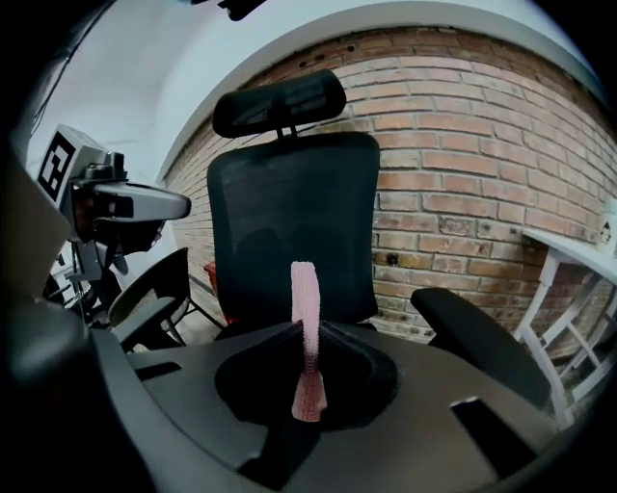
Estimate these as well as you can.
[request] From the camera, how far is the surface at [196, 169]? Measure in inches. Number only.
[reply] 34.8
[request] From the camera, how far is the surface at [207, 198]? Measure in inches. Number only.
[reply] 34.7
[request] From the camera, how far is the surface at [324, 171]? Measure in inches. Number only.
[reply] 15.0
